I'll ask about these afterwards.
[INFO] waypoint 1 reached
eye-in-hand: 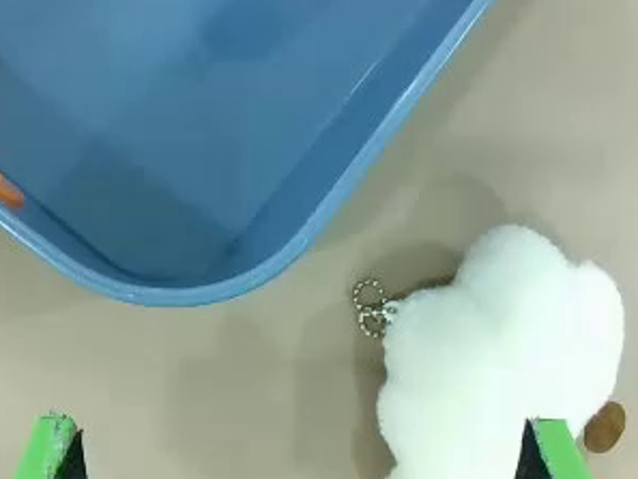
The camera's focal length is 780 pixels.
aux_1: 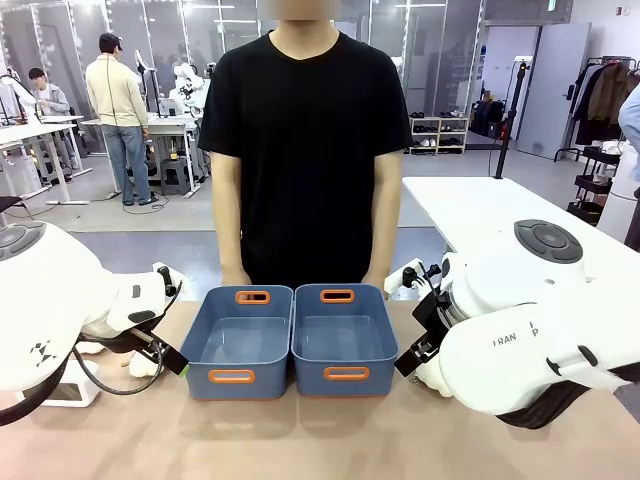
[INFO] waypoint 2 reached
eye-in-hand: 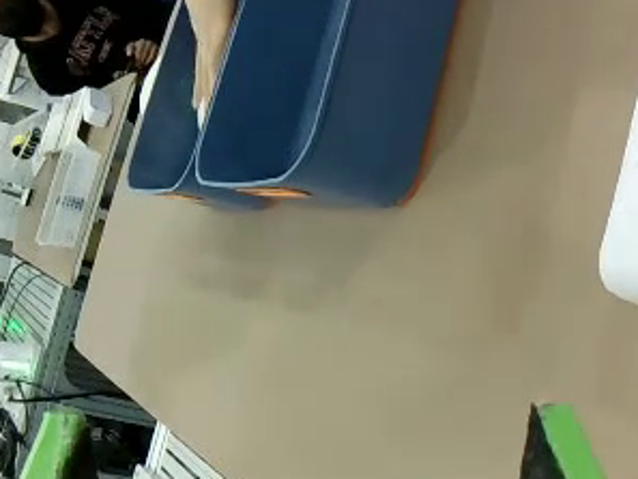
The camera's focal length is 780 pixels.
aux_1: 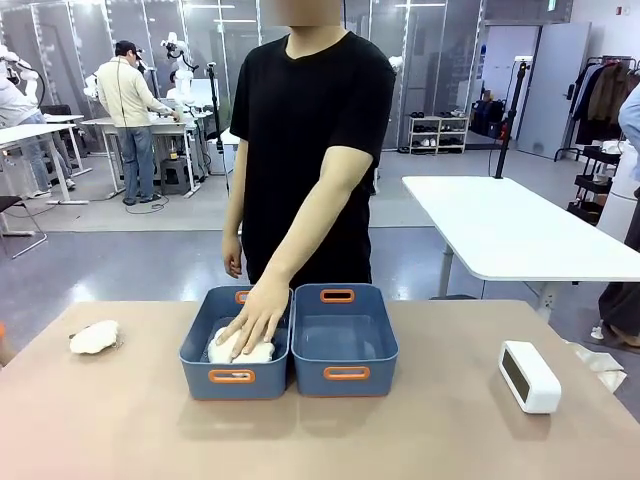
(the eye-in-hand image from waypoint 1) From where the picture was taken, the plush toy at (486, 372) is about 23.3cm away.
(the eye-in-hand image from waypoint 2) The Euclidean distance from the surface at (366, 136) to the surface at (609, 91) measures 16.5cm.
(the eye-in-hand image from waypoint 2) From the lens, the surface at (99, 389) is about 209.7cm away.
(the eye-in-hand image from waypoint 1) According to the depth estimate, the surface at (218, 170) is 25.0cm from the camera.
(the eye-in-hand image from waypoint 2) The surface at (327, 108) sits 48.8cm from the camera.
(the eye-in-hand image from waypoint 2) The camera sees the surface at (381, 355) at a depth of 52.9cm.
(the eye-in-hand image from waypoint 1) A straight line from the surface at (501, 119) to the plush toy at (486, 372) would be 10.0cm long.
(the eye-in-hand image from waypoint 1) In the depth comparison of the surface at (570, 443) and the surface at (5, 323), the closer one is the surface at (570, 443).
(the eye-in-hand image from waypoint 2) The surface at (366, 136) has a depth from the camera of 51.0cm.
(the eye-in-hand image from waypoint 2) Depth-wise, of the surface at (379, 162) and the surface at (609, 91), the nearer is the surface at (609, 91).
